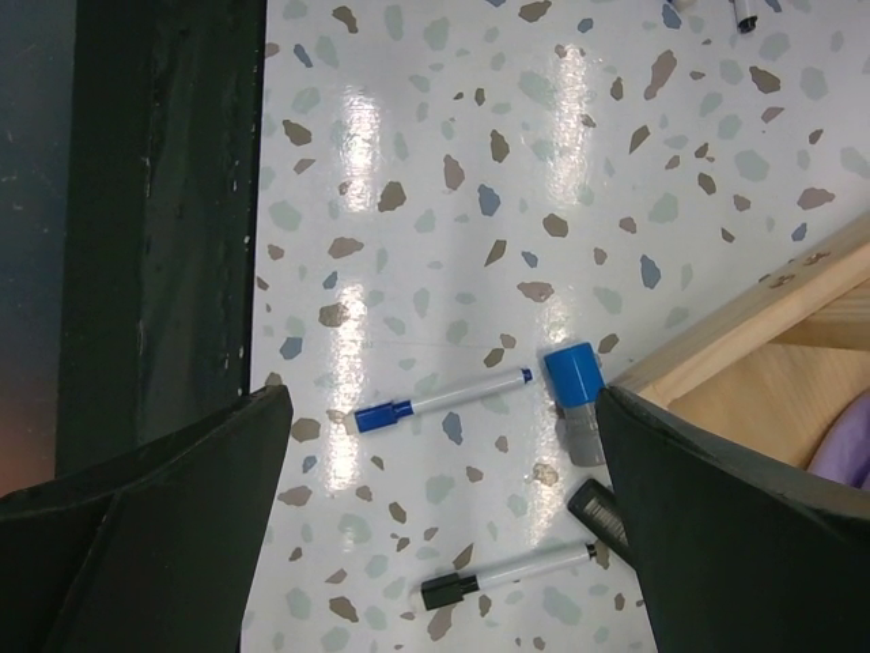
Prompt: Tool tip moves 5 centimetres along its heading. Still short of the blue cap at column 572, row 366 afterwards?
(A) Yes (B) No
Response: A

Prompt: Can you tell me the distance from the gripper's fingers to the blue marker at column 382, row 415?
(A) 31.4 centimetres (B) 16.5 centimetres (C) 59.7 centimetres (D) 8.6 centimetres
Response: B

Prompt: Tell me which way, left or right, the TCP should go for the blue cap at column 572, row 366.
(A) left (B) right
Response: B

